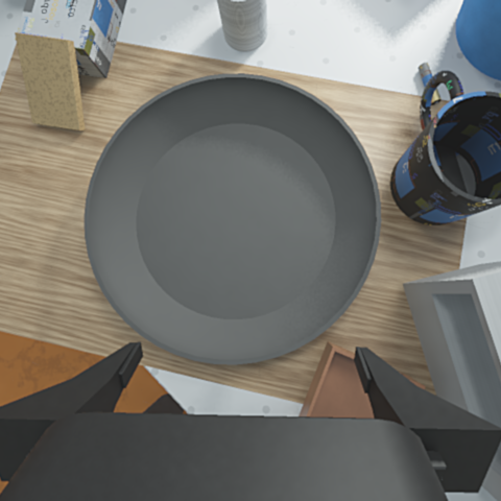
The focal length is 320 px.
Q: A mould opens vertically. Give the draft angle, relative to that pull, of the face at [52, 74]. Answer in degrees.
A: 56
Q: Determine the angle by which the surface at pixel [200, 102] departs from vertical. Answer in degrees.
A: 48
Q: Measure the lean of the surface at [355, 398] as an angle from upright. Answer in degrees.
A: 90
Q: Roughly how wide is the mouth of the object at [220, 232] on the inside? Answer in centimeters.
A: 26.6
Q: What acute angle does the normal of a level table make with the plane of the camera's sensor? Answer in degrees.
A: 81
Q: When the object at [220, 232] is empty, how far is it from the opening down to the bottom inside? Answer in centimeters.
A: 3.0
